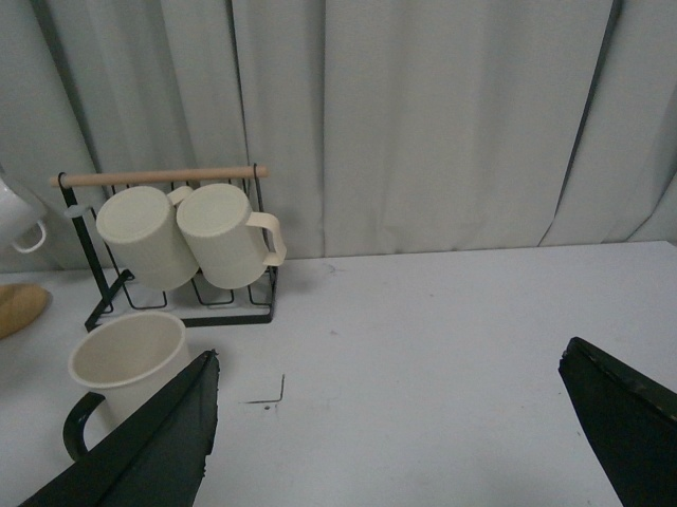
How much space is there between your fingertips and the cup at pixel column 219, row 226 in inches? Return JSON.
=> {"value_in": 13.7}
